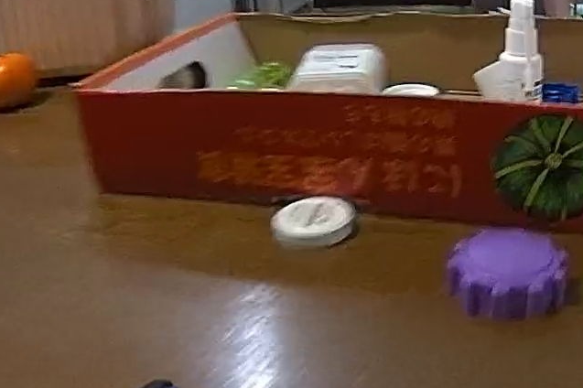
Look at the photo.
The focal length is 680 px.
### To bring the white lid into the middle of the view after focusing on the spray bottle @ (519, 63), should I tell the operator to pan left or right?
Left.

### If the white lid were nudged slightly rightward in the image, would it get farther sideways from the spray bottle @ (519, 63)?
No.

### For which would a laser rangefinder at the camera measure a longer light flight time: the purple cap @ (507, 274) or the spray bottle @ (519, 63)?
The spray bottle.

